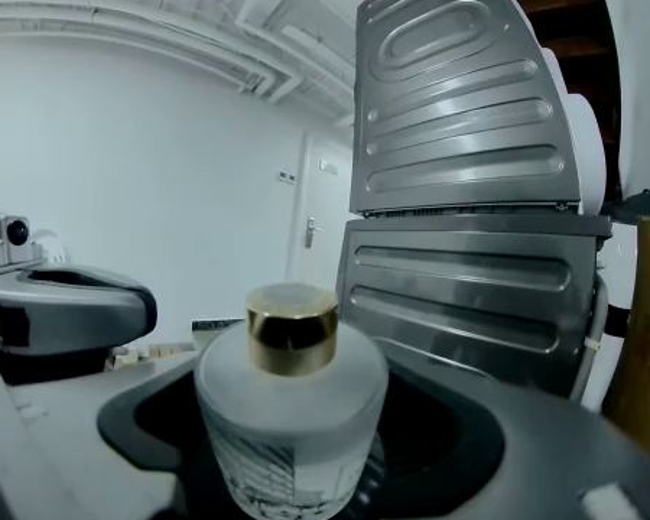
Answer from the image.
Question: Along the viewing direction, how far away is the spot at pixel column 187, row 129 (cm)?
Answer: about 131.1 centimeters

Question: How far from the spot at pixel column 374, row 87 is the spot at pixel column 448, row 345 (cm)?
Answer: about 61.9 centimeters

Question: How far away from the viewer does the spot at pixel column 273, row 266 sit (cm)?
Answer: about 199.6 centimeters

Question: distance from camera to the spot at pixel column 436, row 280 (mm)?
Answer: about 380 millimeters

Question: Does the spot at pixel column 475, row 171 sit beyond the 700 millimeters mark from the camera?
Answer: no

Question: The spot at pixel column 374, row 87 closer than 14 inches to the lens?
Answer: no

